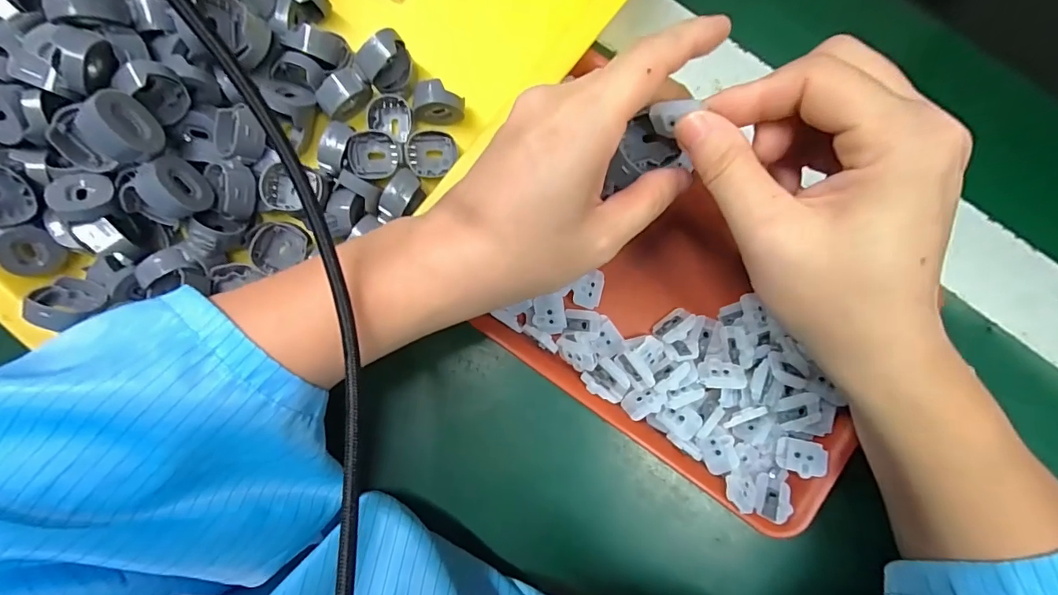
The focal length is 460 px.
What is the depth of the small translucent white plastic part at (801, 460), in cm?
22.6
